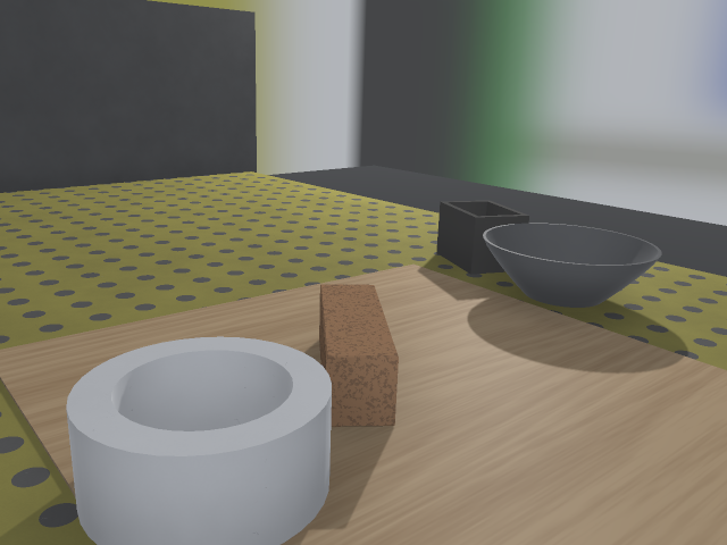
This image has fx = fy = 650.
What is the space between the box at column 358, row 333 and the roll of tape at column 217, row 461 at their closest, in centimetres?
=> 1.6 centimetres
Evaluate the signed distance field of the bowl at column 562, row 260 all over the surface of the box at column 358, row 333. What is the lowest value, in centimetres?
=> 13.2 centimetres
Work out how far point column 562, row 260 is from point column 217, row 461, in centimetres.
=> 45.9 centimetres
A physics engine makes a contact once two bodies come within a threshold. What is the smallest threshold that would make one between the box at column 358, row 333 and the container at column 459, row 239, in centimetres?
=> 20.2 centimetres
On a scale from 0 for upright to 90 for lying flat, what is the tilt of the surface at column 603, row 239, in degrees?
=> 33 degrees
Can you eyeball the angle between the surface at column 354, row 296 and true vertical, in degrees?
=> 90 degrees
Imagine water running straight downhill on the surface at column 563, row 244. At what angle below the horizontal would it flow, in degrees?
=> 51 degrees
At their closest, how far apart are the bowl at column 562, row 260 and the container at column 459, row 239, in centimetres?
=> 0.6 centimetres
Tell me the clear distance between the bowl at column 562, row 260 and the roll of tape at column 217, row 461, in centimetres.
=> 25.2 centimetres
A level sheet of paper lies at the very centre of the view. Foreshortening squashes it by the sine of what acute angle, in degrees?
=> 17 degrees
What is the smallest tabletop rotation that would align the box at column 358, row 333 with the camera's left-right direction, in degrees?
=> 85 degrees
